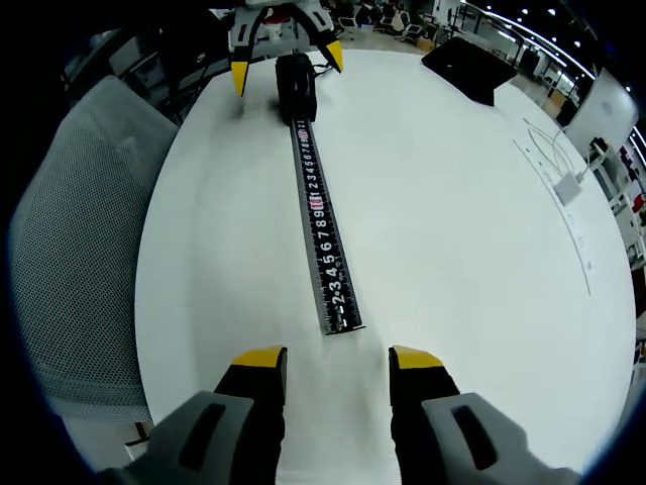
Checking pixel (x=200, y=87) against pixel (x=305, y=227), the farther from the camera turns out to be pixel (x=200, y=87).
distance from pixel (x=200, y=87) to pixel (x=314, y=223) is roughly 167.1 cm
Of the two, pixel (x=315, y=418) and pixel (x=451, y=288), the farther is pixel (x=451, y=288).
From the camera's viewpoint, the closer of pixel (x=290, y=386) and pixel (x=314, y=223) is pixel (x=290, y=386).
Pixel (x=288, y=232) has a depth from the camera of 17.4 cm.
The real-world distance between pixel (x=315, y=418) and pixel (x=290, y=386) is approximately 3.1 cm.
